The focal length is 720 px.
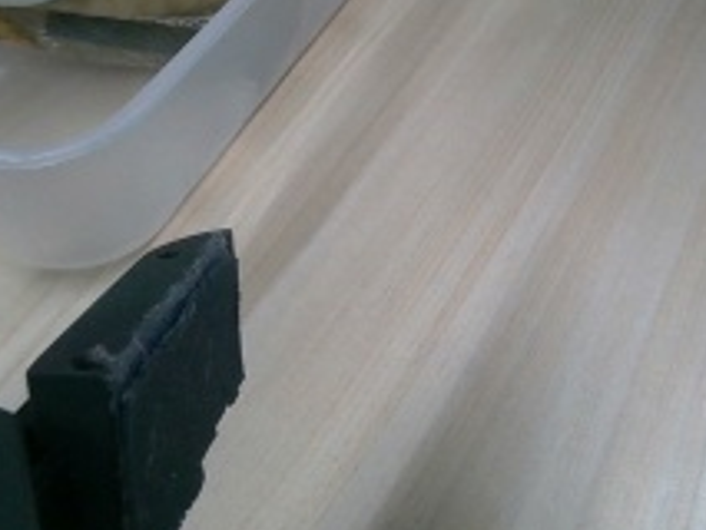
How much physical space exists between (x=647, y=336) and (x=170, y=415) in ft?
0.430

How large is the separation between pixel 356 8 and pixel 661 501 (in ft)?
0.527

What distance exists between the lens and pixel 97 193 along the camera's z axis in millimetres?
139

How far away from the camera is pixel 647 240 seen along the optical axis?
0.181m

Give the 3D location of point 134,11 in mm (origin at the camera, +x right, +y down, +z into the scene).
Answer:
(-53, -62, 178)

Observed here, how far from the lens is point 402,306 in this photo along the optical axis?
169 mm

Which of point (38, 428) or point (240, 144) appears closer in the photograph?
point (38, 428)

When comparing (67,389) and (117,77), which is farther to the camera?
(117,77)

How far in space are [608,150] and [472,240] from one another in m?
0.052

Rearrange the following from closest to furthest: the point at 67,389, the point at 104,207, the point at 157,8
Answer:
1. the point at 67,389
2. the point at 104,207
3. the point at 157,8

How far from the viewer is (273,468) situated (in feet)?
0.492

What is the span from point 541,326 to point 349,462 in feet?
0.180

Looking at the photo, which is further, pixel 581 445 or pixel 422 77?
pixel 422 77

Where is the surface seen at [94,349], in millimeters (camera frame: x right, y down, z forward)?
(-22, 7, 65)

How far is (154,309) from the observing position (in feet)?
0.234

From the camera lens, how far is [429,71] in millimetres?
207

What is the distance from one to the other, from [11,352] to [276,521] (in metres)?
0.066

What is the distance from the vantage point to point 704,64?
216mm

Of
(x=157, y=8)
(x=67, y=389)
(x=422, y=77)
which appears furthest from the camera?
(x=422, y=77)

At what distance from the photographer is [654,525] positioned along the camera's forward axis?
14.7 cm

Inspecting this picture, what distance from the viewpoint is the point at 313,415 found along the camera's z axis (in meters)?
0.155

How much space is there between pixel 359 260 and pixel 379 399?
35 millimetres

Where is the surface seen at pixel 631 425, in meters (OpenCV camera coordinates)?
(0.062, 0.036, 0.157)
